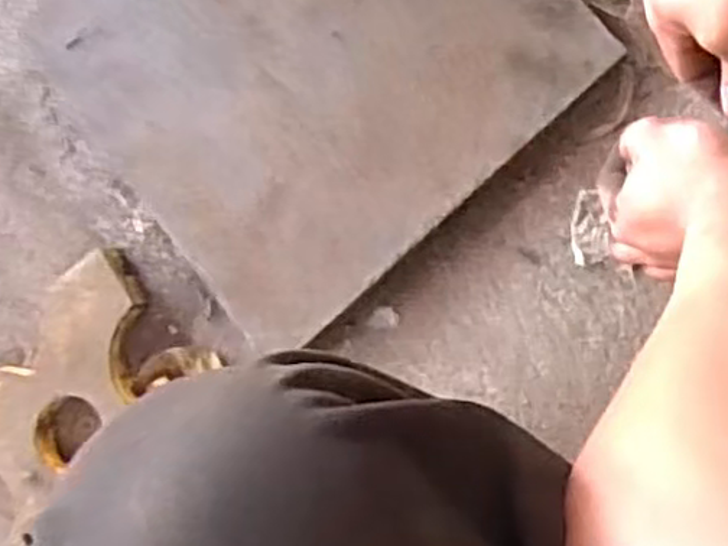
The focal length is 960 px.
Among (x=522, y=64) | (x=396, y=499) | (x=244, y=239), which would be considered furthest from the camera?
(x=244, y=239)

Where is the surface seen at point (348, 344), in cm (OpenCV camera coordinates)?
(-0.8, 4.5, 63.0)

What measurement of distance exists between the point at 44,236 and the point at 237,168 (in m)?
0.161

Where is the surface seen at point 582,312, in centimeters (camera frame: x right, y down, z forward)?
(13.6, 2.5, 58.6)

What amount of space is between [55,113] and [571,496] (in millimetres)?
543

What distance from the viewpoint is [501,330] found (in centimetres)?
60.4

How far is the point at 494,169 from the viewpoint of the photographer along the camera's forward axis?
0.584m

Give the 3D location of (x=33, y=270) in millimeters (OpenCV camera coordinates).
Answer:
(-222, -3, 703)

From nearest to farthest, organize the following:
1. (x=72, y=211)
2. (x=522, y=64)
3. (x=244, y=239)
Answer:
(x=522, y=64) → (x=244, y=239) → (x=72, y=211)

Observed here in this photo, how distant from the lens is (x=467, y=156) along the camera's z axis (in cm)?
58.9

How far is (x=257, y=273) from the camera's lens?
634mm

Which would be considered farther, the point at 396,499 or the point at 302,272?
the point at 302,272

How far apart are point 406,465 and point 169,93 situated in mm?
481

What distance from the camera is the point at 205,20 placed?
0.643 metres

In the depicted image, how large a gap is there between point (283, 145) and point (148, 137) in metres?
0.095

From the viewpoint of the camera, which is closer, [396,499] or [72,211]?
[396,499]

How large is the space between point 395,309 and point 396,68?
0.154 metres

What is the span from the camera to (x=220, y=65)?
640 millimetres

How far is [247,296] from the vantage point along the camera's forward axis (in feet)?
2.095

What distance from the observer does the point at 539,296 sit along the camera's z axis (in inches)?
23.44

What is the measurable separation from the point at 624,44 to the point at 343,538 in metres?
0.443

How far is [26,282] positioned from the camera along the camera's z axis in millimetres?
706

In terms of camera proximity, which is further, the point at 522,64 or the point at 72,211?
the point at 72,211
